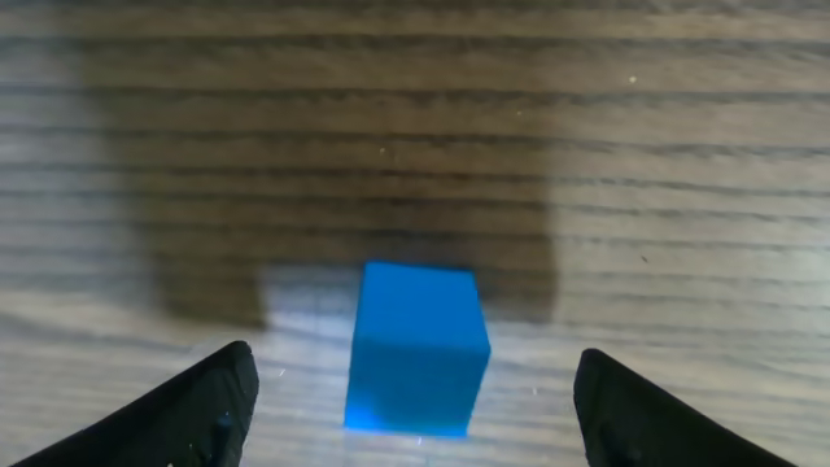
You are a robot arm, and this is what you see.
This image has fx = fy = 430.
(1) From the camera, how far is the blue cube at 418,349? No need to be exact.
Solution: 3 inches
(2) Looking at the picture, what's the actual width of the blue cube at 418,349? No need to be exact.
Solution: 1 inch
